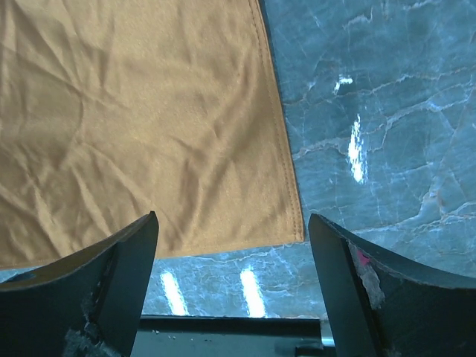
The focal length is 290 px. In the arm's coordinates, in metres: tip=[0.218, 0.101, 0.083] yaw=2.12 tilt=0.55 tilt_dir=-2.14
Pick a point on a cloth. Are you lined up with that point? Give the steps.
Cloth: at (141, 105)
Where the gripper would land: (259, 172)
Error right in the image ≈ -0.089 m
Error up in the image ≈ 0.045 m
Image right, in the arm's axes = (cos(yaw), sin(yaw)) = (cos(2.12), sin(2.12)) = (-0.522, 0.853)
Image up, in the arm's axes = (-sin(yaw), cos(yaw)) = (-0.853, -0.522)
Move = error right × image right + error up × image up = -0.089 × (-0.522, 0.853) + 0.045 × (-0.853, -0.522) = (0.008, -0.099) m
Target = tip + move = (0.218, 0.101) + (0.008, -0.099) = (0.226, 0.002) m
Length of the move = √(0.008² + (-0.099)²) = 0.099 m
Lined up (within 0.02 m)? 0.099 ≥ 0.02, so no
